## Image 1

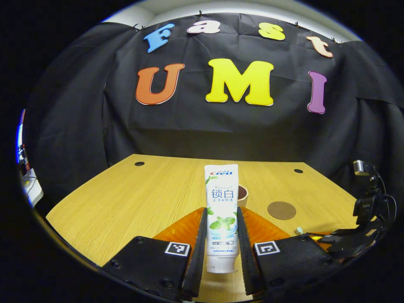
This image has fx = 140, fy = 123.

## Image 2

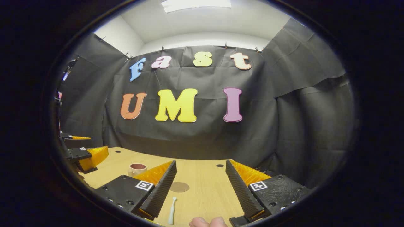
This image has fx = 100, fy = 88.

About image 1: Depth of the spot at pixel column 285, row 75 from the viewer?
0.51 m

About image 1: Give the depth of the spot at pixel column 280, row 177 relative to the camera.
0.48 m

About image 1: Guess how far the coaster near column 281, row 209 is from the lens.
0.29 m

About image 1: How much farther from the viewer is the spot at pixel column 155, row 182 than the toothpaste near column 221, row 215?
0.33 m

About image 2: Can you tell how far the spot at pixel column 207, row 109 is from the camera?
0.80 m

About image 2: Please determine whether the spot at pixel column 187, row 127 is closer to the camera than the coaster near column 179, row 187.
no

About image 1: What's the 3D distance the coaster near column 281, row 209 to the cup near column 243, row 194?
0.15 m

